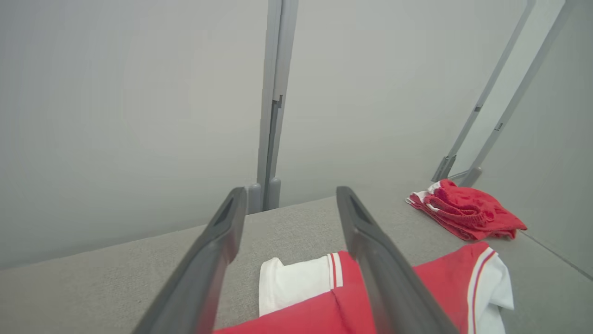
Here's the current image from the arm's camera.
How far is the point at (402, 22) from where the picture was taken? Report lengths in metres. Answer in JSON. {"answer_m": 0.640}
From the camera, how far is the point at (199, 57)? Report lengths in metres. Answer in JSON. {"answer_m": 0.455}
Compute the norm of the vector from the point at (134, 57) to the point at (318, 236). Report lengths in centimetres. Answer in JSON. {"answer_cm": 45.0}
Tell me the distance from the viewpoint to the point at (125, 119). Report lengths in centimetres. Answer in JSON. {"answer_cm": 44.6}
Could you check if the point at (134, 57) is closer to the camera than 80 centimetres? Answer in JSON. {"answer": true}
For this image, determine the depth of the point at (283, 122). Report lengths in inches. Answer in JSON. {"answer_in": 25.3}
